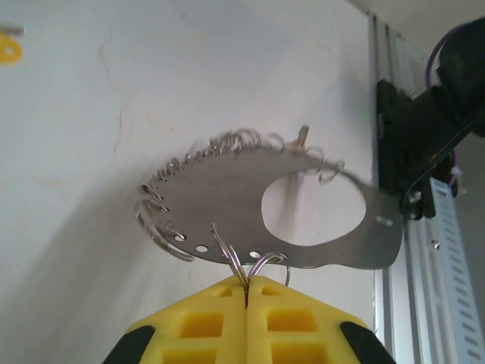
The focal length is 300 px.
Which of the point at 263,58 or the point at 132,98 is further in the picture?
the point at 263,58

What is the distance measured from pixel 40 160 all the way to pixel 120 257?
7.0 centimetres

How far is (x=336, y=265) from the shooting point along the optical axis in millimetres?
228

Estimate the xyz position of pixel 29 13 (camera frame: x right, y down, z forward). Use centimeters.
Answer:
(-14.7, -11.5, 20.3)

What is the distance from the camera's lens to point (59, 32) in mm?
208

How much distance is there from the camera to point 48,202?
0.156 meters

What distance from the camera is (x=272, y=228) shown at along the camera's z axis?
21.5cm

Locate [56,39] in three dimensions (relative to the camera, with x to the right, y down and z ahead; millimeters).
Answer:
(-129, -99, 204)

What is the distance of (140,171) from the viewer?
0.619 ft

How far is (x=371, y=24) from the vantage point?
1.674 ft

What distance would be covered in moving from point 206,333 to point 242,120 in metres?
0.200

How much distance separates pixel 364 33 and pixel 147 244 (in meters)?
0.484

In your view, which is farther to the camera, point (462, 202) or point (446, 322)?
point (462, 202)

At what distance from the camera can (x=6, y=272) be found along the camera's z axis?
5.32 inches

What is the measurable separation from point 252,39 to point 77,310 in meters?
0.290

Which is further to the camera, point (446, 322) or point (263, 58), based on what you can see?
point (263, 58)

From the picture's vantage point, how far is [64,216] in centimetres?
15.6

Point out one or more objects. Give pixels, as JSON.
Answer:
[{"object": "keyring", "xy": [303, 205]}]
